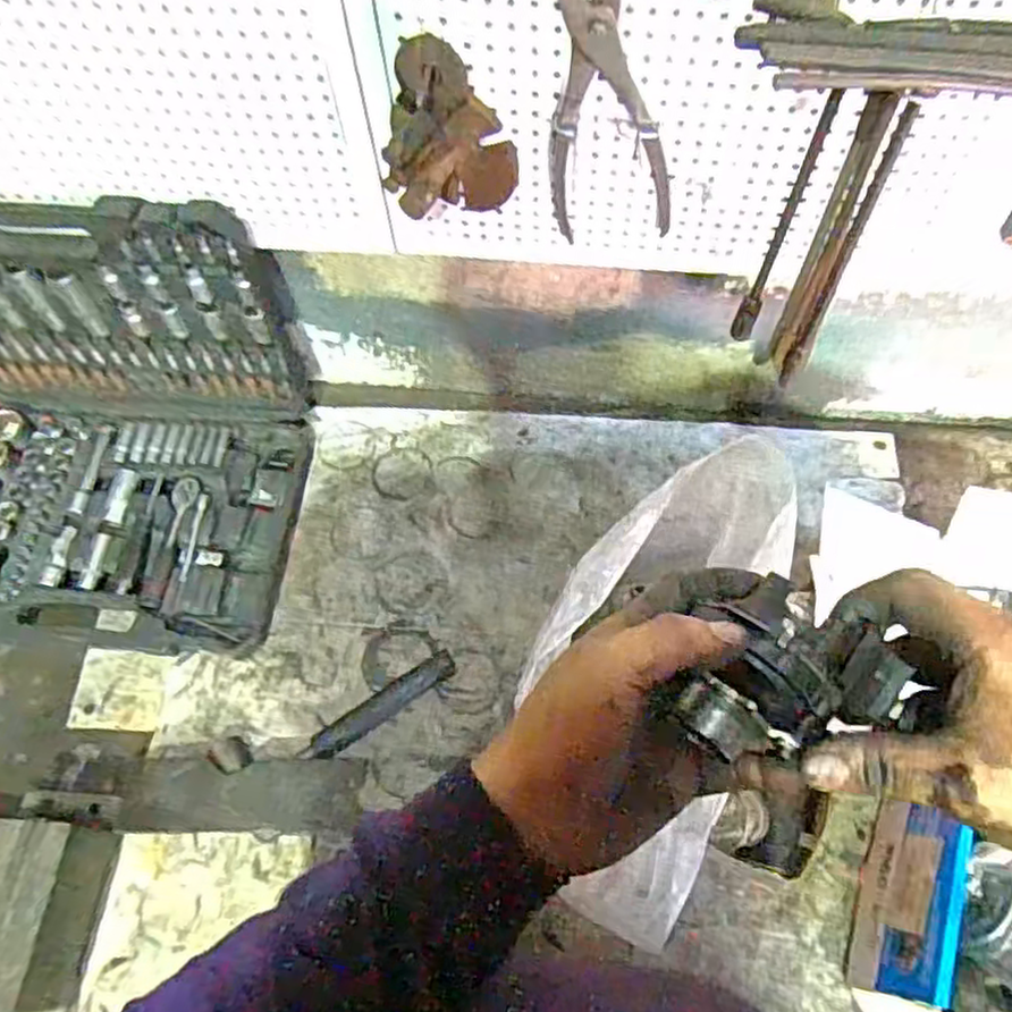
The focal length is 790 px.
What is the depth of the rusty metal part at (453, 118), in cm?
58.8
